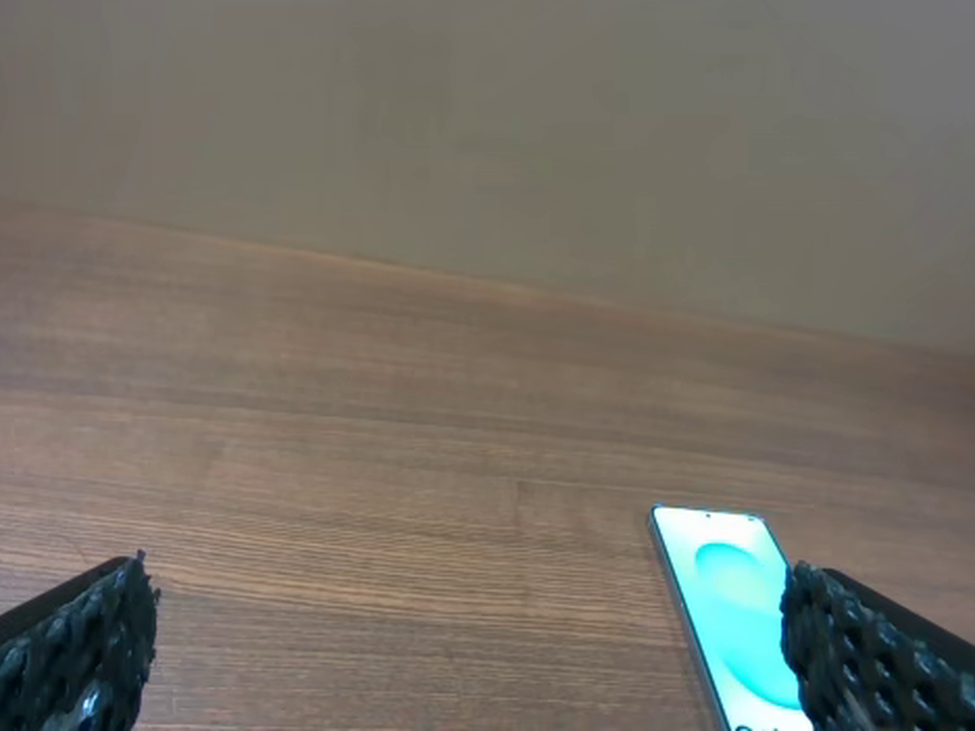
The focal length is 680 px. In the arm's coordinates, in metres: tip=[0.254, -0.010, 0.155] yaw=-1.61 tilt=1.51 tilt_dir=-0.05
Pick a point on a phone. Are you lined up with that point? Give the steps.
Phone: at (719, 544)
Where the gripper would land if lowered vertically: below the image
Offset right in the image ≈ 0.160 m
Offset up in the image ≈ 0.198 m
Image right, in the arm's axes = (cos(yaw), sin(yaw)) = (cos(-1.61), sin(-1.61)) = (-0.039, -0.999)
Image up, in the arm's axes = (-sin(yaw), cos(yaw)) = (0.999, -0.039)
Move = offset right × image right + offset up × image up = 0.160 × (-0.039, -0.999) + 0.198 × (0.999, -0.039) = (0.192, -0.168) m
Target = tip + move = (0.254, -0.010) + (0.192, -0.168) = (0.446, -0.178) m
Distance to move = √(0.192² + (-0.168)²) = 0.255 m
Lined up (within 0.02 m)? 0.255 ≥ 0.02, so no
